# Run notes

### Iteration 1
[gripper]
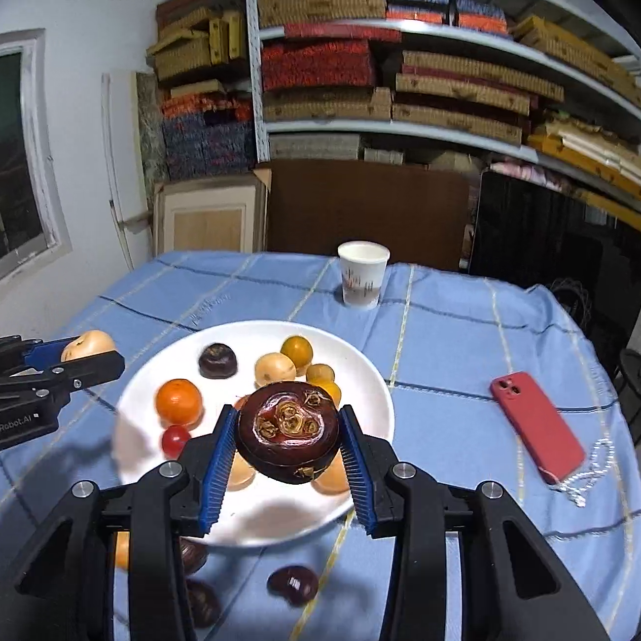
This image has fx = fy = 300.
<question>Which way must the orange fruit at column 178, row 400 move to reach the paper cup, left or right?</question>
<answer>Right</answer>

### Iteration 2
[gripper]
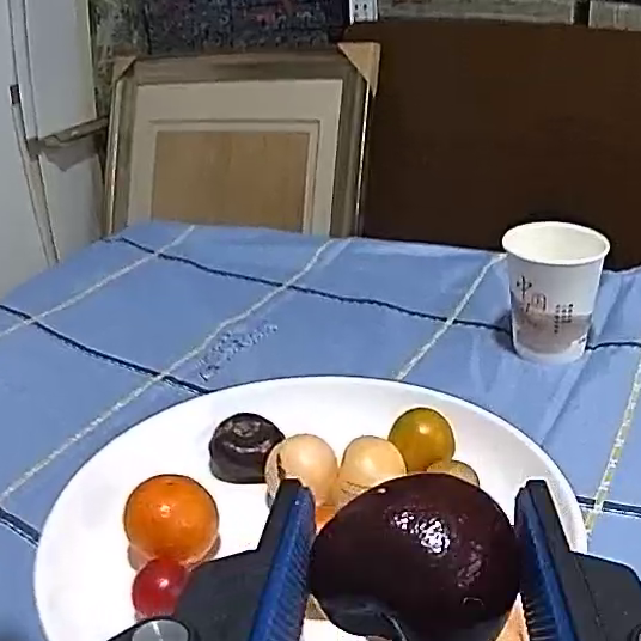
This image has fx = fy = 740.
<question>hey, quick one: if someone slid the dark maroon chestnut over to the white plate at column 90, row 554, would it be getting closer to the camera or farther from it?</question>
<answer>Farther</answer>
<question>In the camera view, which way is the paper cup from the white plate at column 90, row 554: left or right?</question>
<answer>Right</answer>
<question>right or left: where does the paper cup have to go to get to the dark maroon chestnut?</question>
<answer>Left</answer>
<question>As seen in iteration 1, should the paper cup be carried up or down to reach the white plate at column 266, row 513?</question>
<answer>Down</answer>
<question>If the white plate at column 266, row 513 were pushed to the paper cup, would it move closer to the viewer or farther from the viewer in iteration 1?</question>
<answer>Farther</answer>

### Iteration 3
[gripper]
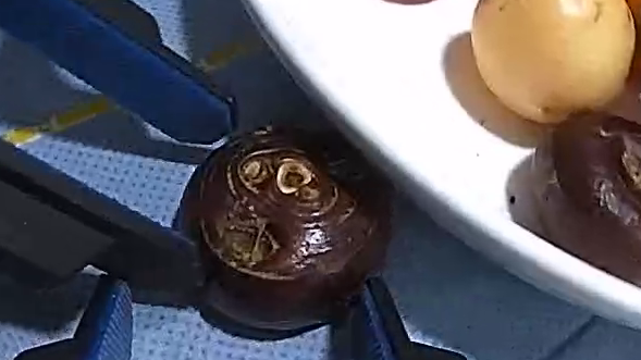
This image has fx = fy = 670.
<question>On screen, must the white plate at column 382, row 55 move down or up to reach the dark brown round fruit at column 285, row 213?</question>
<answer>Down</answer>
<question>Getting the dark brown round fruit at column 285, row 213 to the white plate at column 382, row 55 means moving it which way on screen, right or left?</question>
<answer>Right</answer>
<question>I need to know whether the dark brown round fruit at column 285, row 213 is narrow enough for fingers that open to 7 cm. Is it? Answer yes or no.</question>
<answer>Yes</answer>
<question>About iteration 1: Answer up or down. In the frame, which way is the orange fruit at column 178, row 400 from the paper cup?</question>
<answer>Down</answer>
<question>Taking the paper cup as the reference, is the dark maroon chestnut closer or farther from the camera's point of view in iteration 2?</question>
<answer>Closer</answer>
